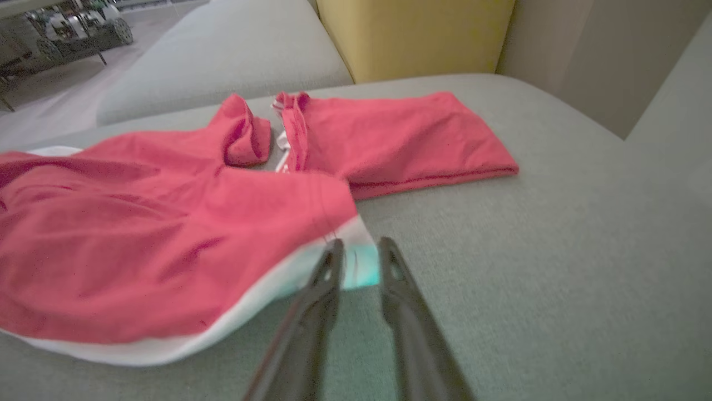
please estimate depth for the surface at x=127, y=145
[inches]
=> Around 9.8 in.
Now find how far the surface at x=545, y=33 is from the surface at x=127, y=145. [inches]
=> Around 25.9 in, point to point.
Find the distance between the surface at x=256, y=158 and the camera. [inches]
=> Roughly 10.7 in from the viewpoint.
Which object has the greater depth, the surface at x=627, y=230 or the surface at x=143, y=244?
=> The surface at x=627, y=230, by depth.
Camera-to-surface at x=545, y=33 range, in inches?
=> It's 18.8 in away.
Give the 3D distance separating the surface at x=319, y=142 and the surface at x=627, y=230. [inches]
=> About 10.4 in apart.
